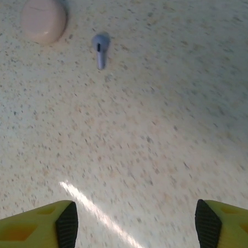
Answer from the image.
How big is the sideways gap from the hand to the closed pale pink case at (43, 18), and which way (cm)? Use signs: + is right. -9.2
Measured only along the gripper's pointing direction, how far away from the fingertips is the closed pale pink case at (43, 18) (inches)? 6.8
